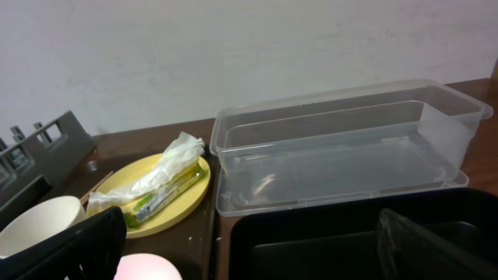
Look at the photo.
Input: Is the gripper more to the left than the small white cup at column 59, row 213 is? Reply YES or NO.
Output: NO
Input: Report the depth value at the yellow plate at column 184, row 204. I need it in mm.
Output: 363 millimetres
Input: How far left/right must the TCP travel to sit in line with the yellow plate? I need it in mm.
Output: Left 92 millimetres
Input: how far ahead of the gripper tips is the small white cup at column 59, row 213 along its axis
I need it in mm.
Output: 150 millimetres
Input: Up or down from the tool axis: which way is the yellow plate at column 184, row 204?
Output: Down
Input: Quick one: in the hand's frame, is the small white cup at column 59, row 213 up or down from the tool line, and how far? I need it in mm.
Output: Down 124 millimetres
